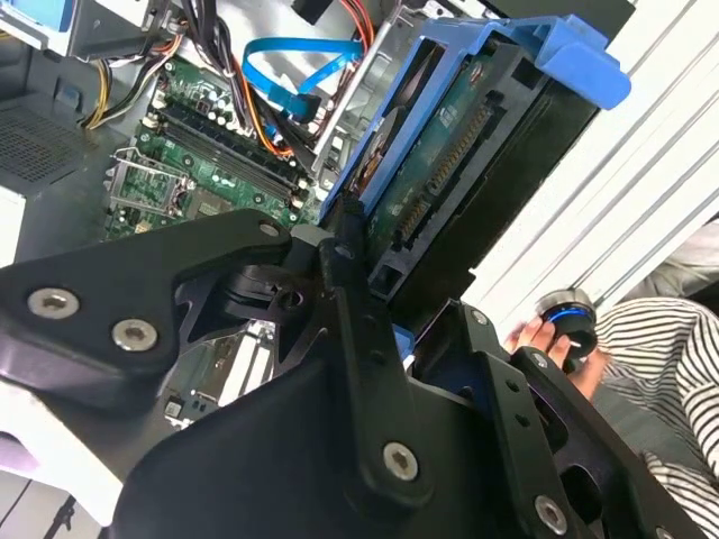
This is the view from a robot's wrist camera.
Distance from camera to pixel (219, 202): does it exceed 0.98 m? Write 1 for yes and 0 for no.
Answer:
0
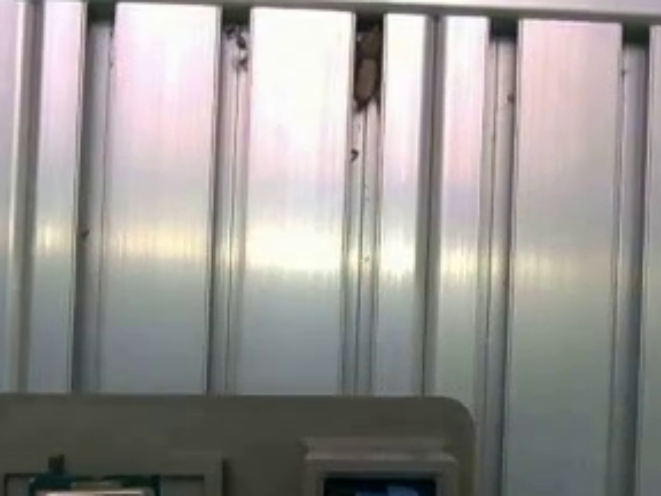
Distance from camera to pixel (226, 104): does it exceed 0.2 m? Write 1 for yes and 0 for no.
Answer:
1
